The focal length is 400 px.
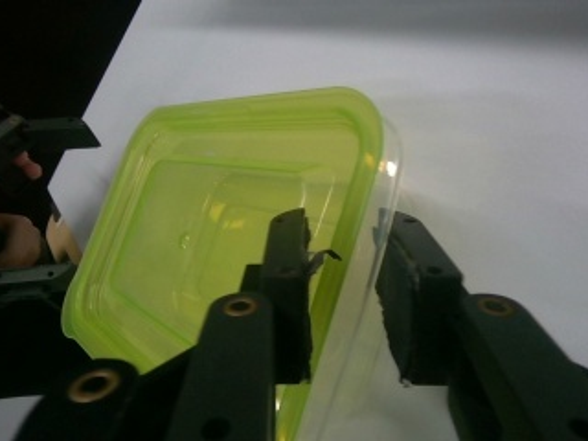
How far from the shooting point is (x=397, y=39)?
0.172 m

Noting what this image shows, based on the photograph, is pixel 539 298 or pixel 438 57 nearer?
pixel 539 298

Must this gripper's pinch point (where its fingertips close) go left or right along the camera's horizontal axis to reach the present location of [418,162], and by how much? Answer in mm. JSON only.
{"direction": "right", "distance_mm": 33}

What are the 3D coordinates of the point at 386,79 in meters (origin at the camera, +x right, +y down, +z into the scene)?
(0.040, -0.060, 0.169)

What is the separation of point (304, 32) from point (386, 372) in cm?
17.9

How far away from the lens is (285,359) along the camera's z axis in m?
0.077

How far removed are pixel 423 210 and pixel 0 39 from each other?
102.5 centimetres

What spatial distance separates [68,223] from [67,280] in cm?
16.7

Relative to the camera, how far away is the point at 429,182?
0.142 m

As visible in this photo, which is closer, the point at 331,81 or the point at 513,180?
the point at 513,180

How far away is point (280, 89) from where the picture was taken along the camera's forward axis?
219 millimetres

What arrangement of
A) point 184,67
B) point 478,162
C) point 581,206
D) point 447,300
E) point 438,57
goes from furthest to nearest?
1. point 184,67
2. point 438,57
3. point 478,162
4. point 581,206
5. point 447,300

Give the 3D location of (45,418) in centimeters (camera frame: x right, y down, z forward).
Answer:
(-3.2, 2.5, 5.2)

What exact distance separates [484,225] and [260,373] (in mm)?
97

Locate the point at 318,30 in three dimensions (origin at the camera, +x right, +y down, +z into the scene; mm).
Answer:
(13, -101, 211)

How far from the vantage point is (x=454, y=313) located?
0.237ft

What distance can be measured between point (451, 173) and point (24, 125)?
261 millimetres

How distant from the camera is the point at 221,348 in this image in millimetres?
61

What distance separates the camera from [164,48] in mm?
347

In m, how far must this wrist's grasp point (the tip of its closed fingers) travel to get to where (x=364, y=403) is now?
0.060

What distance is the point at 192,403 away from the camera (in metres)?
0.051

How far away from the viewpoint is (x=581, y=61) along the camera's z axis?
0.119 metres

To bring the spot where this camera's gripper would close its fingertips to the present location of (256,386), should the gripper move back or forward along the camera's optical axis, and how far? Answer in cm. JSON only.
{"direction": "back", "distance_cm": 5.9}

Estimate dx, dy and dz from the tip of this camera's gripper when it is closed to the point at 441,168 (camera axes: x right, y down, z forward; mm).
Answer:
(40, -25, 28)

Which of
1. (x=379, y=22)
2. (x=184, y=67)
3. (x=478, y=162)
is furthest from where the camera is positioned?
(x=184, y=67)

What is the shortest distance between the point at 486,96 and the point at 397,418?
11.2 centimetres

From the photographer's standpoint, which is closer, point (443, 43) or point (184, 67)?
point (443, 43)
